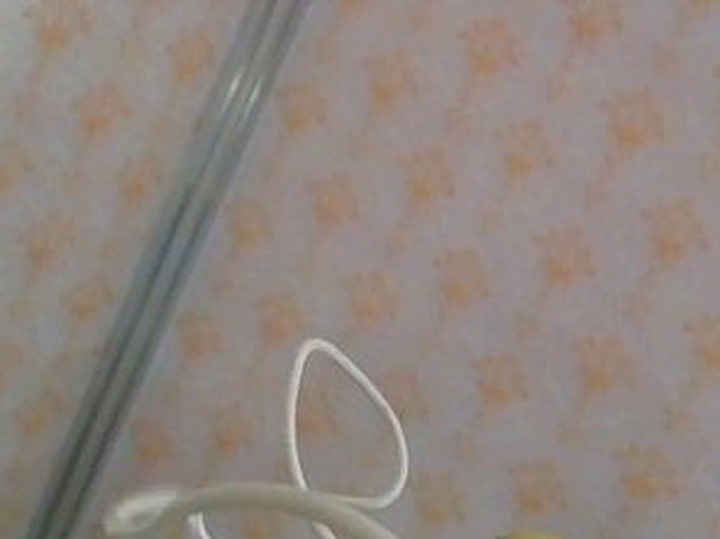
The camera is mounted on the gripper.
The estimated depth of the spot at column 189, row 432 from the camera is 97cm.
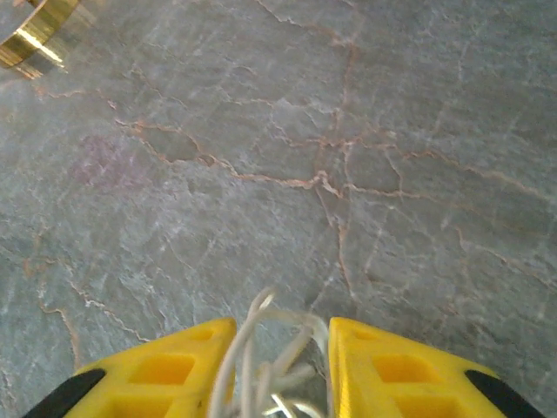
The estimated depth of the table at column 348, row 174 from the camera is 12cm.
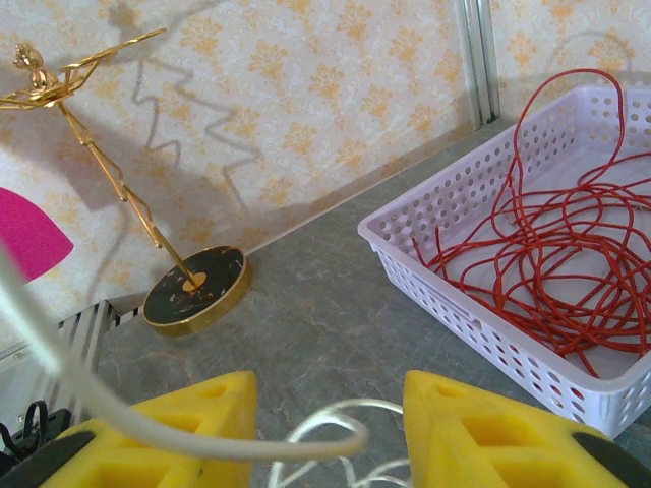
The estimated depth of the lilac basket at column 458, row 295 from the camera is 28cm.
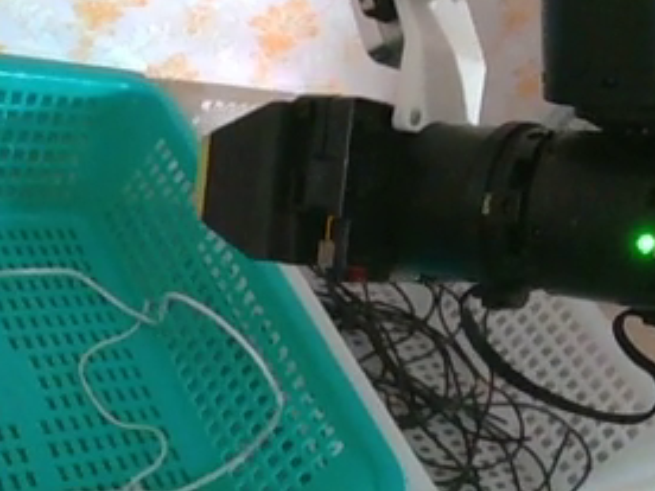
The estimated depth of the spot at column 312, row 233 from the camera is 34cm.
